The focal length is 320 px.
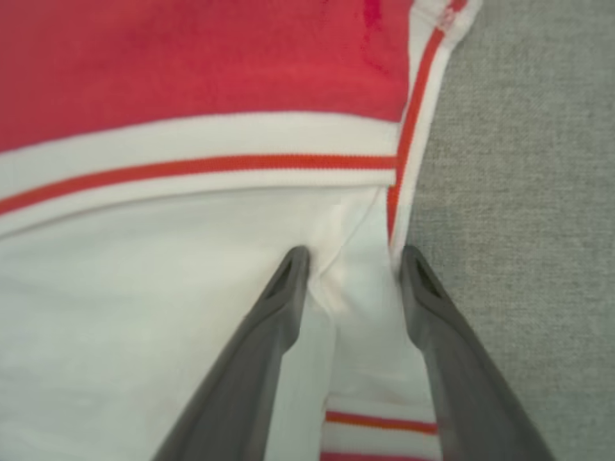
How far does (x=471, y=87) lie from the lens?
0.086m

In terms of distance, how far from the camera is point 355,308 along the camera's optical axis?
0.097 m

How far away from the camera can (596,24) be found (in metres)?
0.079

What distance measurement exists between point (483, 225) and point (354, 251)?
0.129 ft

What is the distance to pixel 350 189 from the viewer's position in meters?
0.096

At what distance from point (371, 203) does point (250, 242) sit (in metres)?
0.041

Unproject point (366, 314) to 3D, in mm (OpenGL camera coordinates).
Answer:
(18, -26, -97)

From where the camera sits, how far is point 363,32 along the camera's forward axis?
0.292 ft

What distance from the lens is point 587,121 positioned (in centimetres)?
8.1

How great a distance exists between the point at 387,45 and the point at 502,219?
6.1cm

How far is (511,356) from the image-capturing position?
3.67 inches

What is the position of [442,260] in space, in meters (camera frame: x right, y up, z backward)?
(0.041, -0.009, -0.093)

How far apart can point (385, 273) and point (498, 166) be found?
46 millimetres

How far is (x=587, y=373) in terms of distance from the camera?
90 mm

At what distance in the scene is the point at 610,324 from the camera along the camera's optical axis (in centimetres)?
8.7

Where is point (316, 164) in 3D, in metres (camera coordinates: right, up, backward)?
(0.003, 0.020, -0.097)

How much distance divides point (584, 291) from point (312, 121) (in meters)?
0.098

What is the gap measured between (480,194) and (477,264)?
0.069ft
